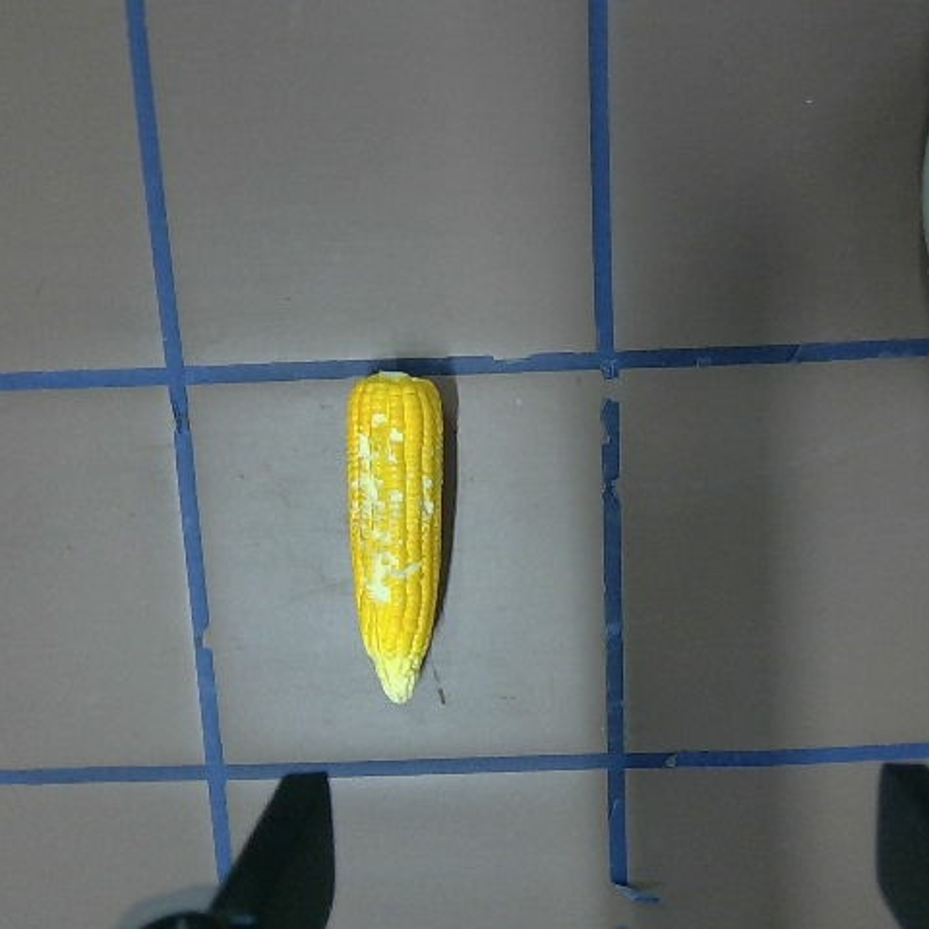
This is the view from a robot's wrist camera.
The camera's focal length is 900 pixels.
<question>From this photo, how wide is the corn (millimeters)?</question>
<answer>46 mm</answer>
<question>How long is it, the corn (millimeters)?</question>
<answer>182 mm</answer>
